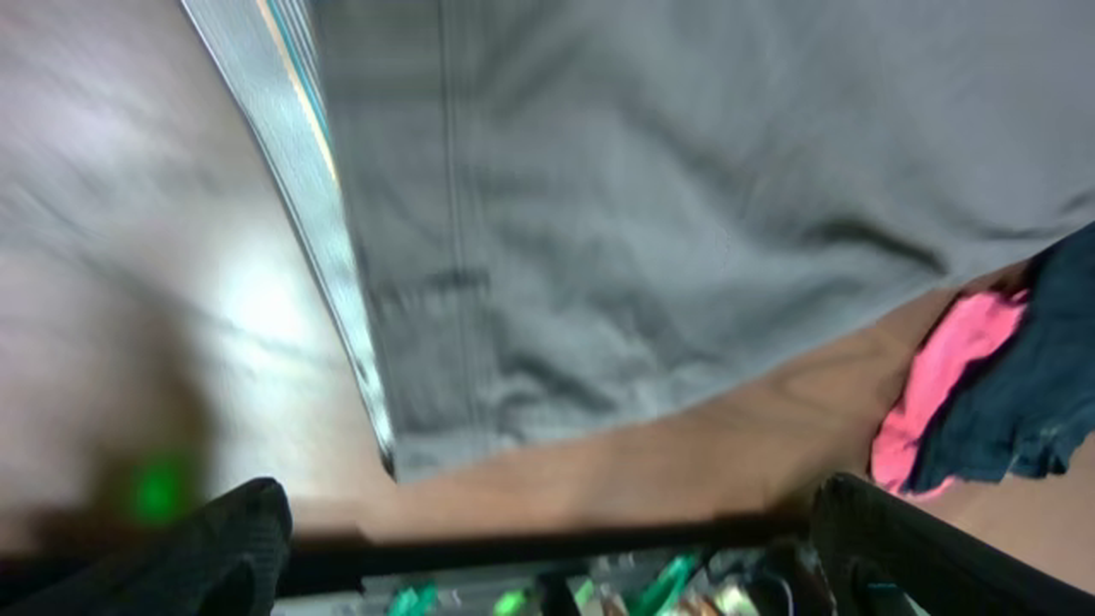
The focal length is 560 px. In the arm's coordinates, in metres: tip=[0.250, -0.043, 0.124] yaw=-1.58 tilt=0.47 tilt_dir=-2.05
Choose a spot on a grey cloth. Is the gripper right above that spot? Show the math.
Grey cloth: at (662, 180)
Spot straight below the gripper: (390, 184)
Offset right in the picture: about 0.114 m
Offset up in the picture: about -0.018 m
Picture right, in the arm's axes = (cos(yaw), sin(yaw)) = (cos(-1.58), sin(-1.58)) = (-0.009, -1.000)
Picture up, in the arm's axes = (-sin(yaw), cos(yaw)) = (1.000, -0.009)
Move = offset right * picture right + offset up * picture up = 0.114 * (-0.009, -1.000) + (-0.018) * (1.000, -0.009) = (-0.019, -0.114) m
Target = tip + move = (0.250, -0.043) + (-0.019, -0.114) = (0.231, -0.157) m
Distance to move = sqrt((-0.019)^2 + (-0.114)^2) = 0.116 m
Lined up (within 0.02 m)? 0.116 >= 0.02, so no
